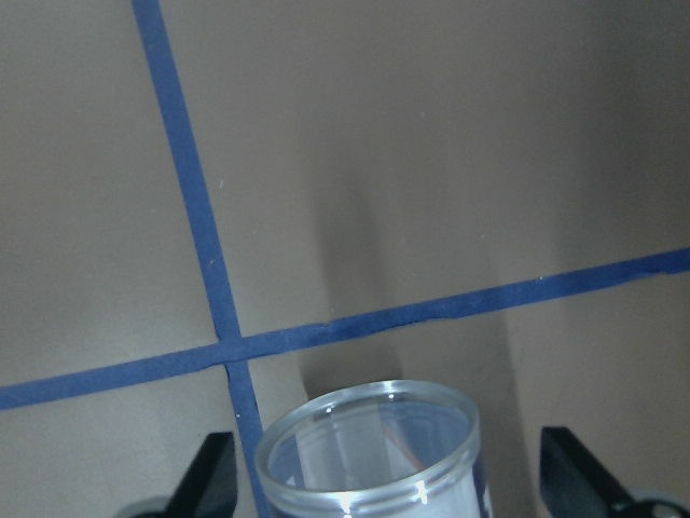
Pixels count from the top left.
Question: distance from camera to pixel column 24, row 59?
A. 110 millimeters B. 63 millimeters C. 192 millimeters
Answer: C. 192 millimeters

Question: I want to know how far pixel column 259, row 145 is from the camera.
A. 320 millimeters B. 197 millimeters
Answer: B. 197 millimeters

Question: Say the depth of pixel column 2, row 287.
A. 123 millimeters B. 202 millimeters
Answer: B. 202 millimeters

